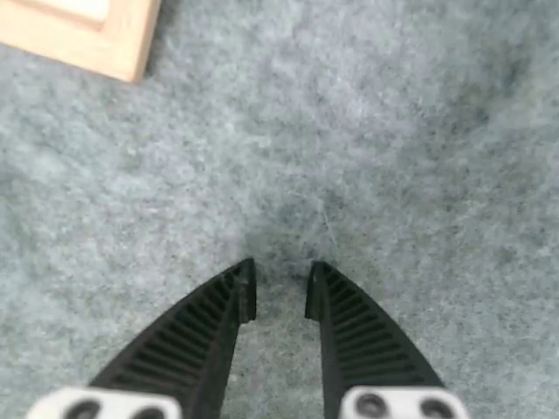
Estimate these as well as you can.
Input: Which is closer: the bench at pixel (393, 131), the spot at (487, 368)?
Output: bench at pixel (393, 131)
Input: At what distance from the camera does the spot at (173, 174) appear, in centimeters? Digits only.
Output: 11.1
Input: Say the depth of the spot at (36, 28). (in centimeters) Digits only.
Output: 9.2
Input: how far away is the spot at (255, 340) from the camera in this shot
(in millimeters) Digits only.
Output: 126
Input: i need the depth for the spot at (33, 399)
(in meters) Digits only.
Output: 0.126
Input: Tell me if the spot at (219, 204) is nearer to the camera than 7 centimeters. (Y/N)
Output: N
